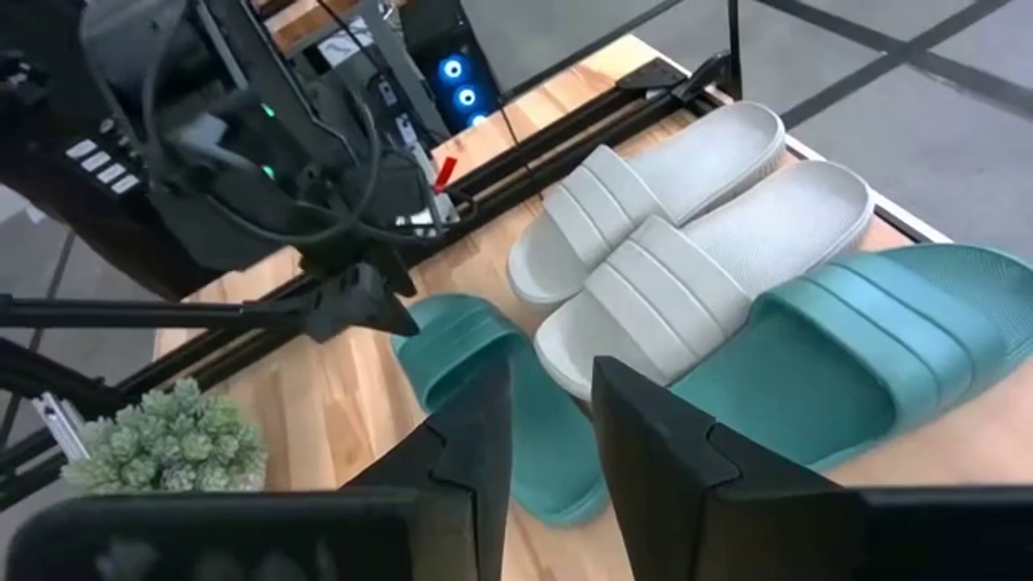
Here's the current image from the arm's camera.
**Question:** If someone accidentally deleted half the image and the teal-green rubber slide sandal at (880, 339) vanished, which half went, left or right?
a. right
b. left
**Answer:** a

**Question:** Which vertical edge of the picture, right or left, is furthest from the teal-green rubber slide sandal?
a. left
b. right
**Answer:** a

